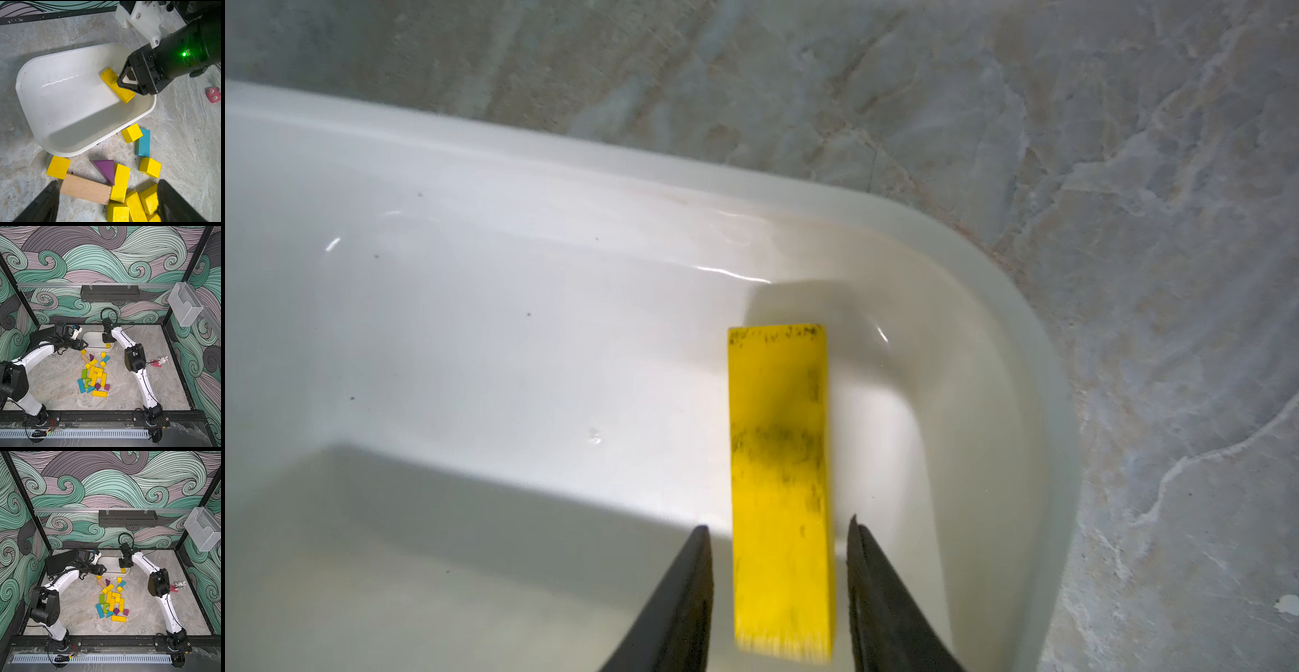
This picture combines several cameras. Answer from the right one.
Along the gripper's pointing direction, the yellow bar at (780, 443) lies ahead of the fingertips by 21 mm.
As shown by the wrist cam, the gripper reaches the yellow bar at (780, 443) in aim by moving up.
